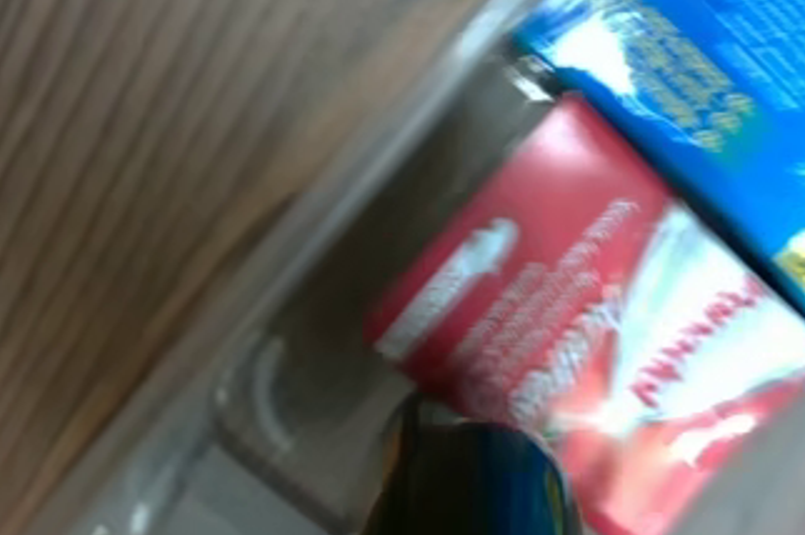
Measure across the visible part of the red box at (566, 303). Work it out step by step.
True size ≈ 8.6 cm
Opposite edges: (464, 210), (729, 453)
Size in pixels = √((729 - 464)² + (453 - 210)²) = 360 px
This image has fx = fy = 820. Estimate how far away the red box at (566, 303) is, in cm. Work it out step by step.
Depth = focal length · true size / size in pixels = 820 · 8.6 / 360 = 19.6 cm
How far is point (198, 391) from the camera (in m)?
0.21
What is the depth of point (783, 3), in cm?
16.8
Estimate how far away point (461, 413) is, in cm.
18.3
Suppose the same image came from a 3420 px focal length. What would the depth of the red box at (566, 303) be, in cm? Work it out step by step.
Depth = focal length · true size / size in pixels = 3420 · 8.6 / 360 = 81.7 cm
